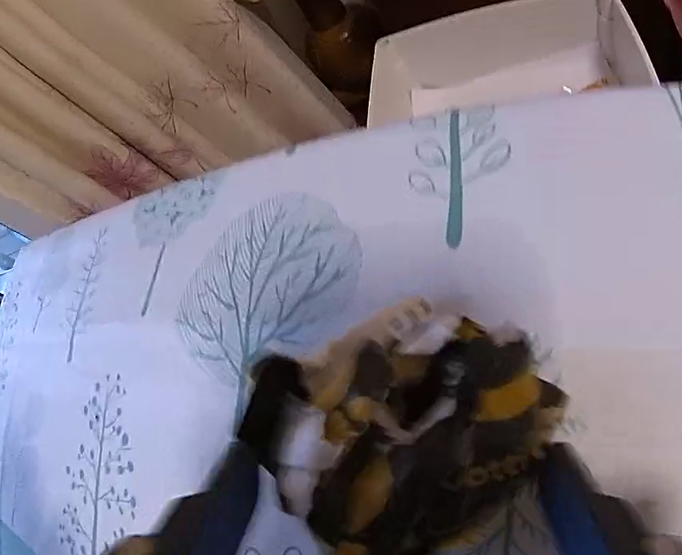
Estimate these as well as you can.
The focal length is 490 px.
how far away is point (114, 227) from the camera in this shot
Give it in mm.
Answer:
307 mm
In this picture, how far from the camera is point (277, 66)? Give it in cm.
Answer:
70.8 cm
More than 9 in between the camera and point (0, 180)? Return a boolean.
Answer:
True
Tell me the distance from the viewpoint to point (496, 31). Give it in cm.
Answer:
57.3 cm
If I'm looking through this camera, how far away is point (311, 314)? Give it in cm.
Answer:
18.9 cm
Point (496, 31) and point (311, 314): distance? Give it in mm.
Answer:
558 mm
